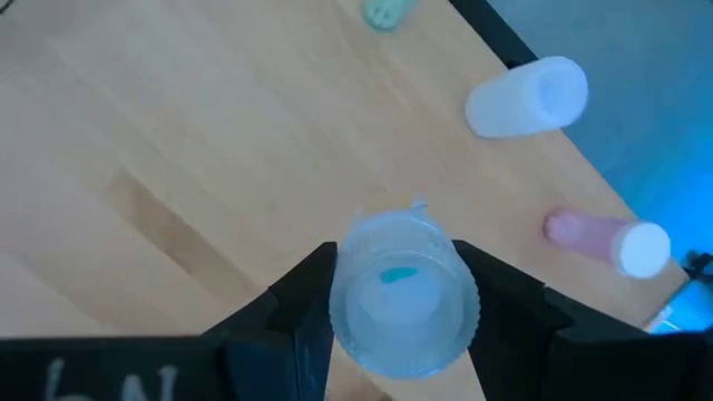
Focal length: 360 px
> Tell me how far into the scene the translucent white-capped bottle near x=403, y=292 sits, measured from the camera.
79 mm from the camera.
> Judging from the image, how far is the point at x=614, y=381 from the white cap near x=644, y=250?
It comes to 165 mm.
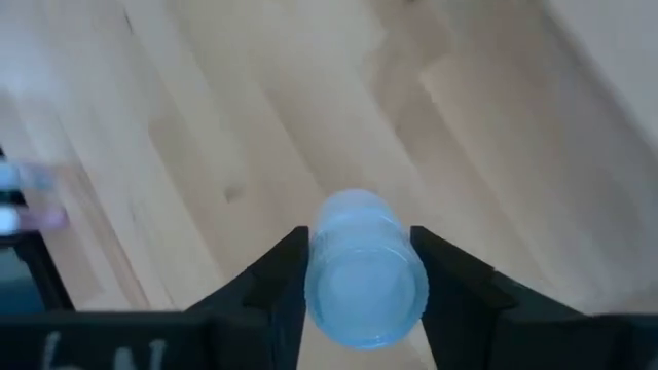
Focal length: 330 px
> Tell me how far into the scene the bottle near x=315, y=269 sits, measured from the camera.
82 mm from the camera.
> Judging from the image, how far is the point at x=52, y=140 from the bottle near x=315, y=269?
It comes to 474 mm.
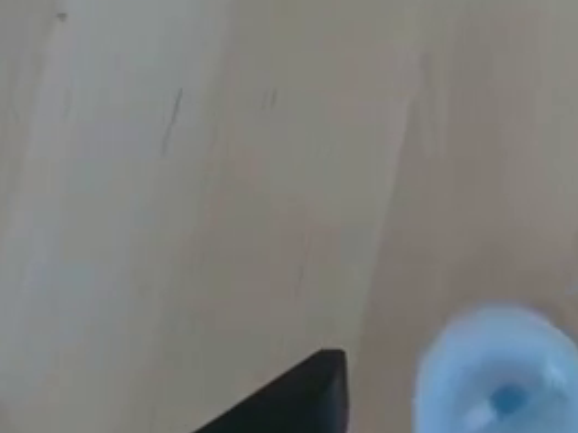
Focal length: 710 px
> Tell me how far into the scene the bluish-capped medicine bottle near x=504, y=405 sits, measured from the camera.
114 mm from the camera.
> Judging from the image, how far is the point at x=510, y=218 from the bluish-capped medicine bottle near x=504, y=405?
It comes to 68 mm.
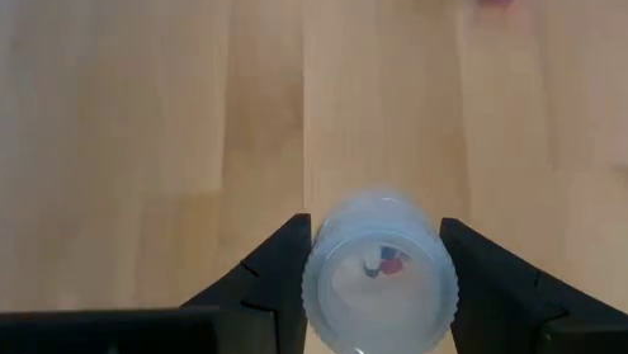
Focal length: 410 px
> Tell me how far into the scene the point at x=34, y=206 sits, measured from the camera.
256 mm from the camera.
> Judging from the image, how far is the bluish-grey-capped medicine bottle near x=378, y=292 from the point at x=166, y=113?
It comes to 206 mm.
